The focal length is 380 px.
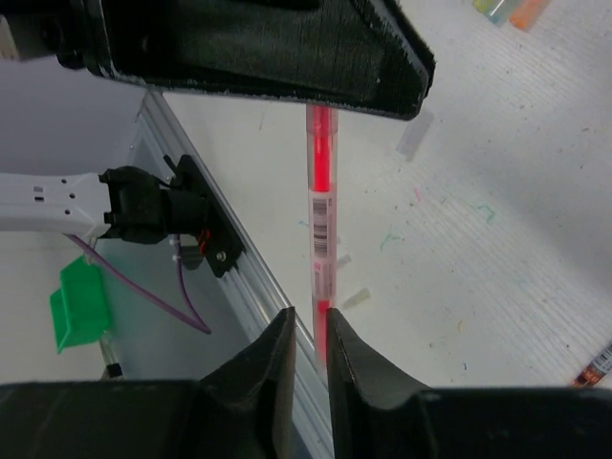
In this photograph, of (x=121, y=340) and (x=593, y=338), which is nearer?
(x=593, y=338)

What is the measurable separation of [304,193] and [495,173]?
0.202 metres

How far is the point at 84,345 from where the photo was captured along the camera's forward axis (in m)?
0.862

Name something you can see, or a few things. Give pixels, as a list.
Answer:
- slim red pen (320, 181)

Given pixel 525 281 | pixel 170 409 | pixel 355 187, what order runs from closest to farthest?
pixel 170 409
pixel 525 281
pixel 355 187

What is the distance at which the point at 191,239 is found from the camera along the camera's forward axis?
0.574 meters

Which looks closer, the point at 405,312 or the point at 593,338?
the point at 593,338

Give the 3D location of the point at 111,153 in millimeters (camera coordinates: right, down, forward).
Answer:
(-400, -162, 738)

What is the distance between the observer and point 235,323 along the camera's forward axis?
0.512m

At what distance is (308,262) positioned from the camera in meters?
0.421

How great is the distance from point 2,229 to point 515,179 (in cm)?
45.5

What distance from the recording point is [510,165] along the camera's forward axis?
10.87 inches

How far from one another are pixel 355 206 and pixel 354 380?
0.306 metres

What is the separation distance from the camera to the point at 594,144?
0.792 ft

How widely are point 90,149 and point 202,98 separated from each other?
0.971 ft

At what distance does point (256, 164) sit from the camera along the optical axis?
0.479 meters

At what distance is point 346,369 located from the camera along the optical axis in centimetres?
8.2

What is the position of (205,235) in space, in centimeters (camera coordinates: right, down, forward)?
(-15.5, 0.0, 53.7)
